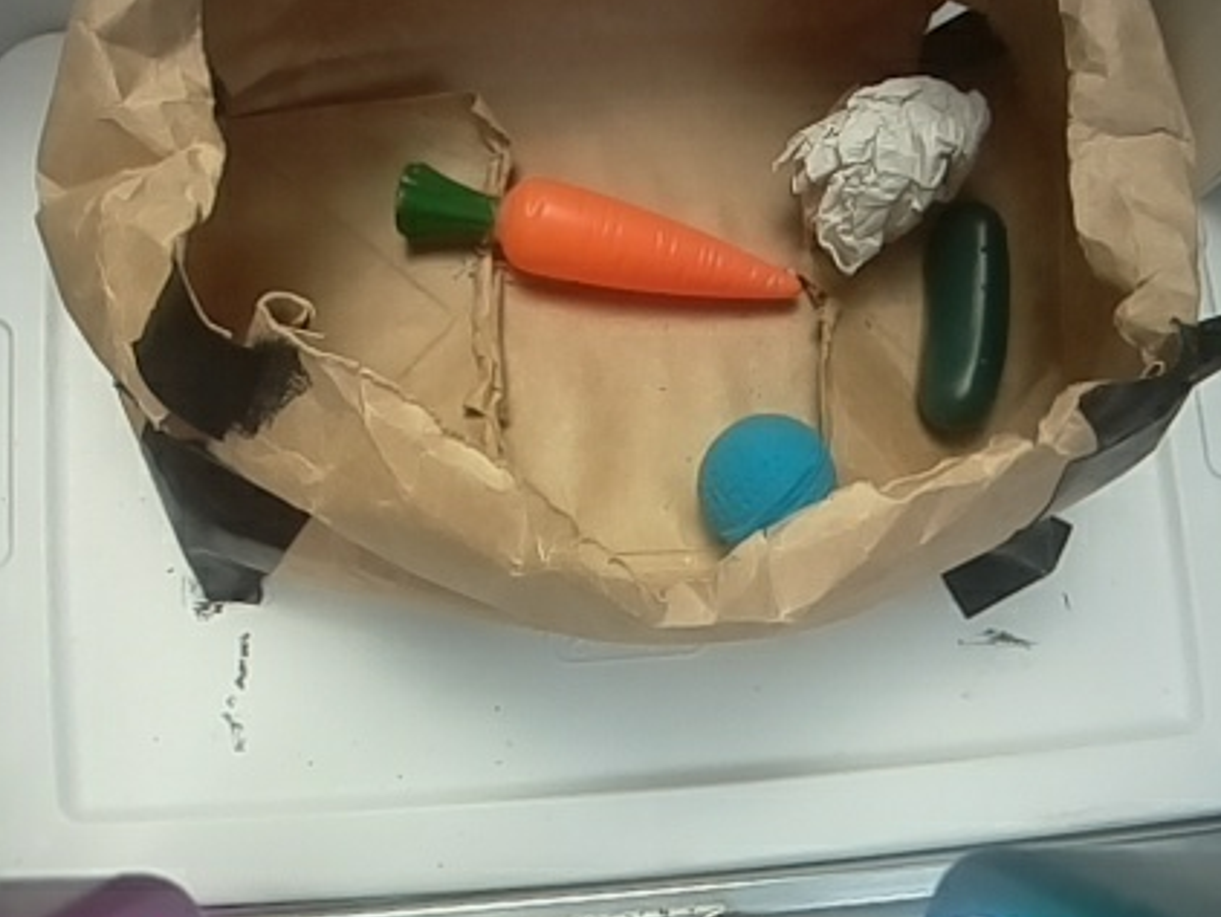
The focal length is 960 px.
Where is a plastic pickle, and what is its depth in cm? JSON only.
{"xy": [962, 319], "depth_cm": 28.5}
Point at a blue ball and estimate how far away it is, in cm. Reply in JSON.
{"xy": [762, 472], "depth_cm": 26.9}
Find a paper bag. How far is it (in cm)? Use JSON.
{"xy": [120, 146], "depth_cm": 19.8}
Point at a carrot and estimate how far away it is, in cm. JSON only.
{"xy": [623, 238], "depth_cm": 28.5}
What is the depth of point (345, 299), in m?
0.30
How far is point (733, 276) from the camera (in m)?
0.29
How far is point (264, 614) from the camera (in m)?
0.29
